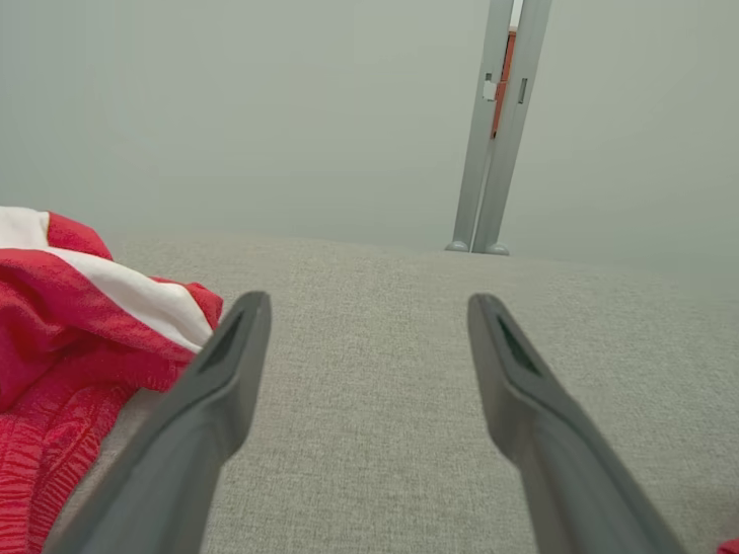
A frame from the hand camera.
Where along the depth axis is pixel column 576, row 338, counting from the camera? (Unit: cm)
Approximately 35.7 cm
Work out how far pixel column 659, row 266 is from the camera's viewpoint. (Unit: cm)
Approximately 85.1 cm
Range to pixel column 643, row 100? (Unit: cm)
Approximately 72.6 cm
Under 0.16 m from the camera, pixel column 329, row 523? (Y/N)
N
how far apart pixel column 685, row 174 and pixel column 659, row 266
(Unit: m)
Approximately 0.161 m
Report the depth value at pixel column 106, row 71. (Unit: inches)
Approximately 28.1 in
